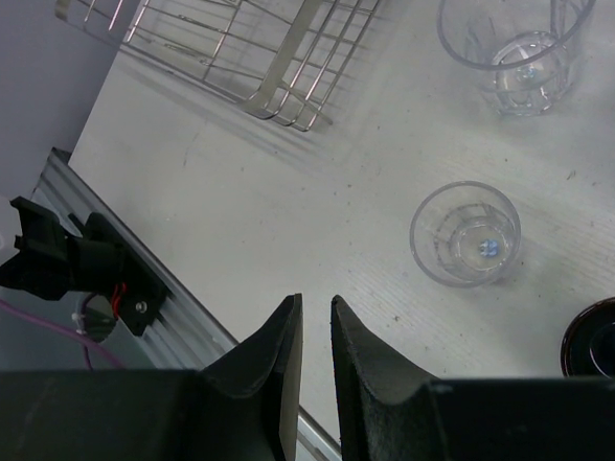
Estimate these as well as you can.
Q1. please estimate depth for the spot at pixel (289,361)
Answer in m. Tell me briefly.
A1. In camera coordinates, the spot at pixel (289,361) has a depth of 0.086 metres.

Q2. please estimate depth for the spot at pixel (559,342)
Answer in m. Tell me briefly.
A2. In camera coordinates, the spot at pixel (559,342) has a depth of 0.261 metres.

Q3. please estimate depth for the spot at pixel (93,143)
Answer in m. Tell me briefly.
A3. In camera coordinates, the spot at pixel (93,143) has a depth of 0.635 metres.

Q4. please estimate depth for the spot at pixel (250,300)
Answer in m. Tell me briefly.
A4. In camera coordinates, the spot at pixel (250,300) has a depth of 0.409 metres.

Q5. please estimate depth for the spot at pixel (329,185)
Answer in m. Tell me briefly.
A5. In camera coordinates, the spot at pixel (329,185) has a depth of 0.381 metres.

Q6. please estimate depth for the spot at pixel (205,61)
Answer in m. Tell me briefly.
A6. In camera coordinates, the spot at pixel (205,61) has a depth of 0.508 metres.

